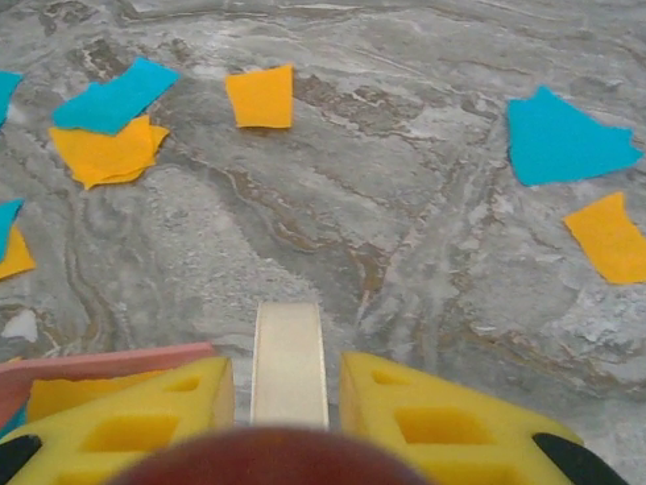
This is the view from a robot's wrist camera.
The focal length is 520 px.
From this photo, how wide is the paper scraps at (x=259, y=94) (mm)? 48 millimetres
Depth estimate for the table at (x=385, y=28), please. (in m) 0.412 metres
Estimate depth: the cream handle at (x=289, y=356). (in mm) 94 millimetres
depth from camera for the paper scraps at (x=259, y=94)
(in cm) 38.0 centimetres
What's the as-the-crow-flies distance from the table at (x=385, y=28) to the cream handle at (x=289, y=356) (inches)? 14.3 inches
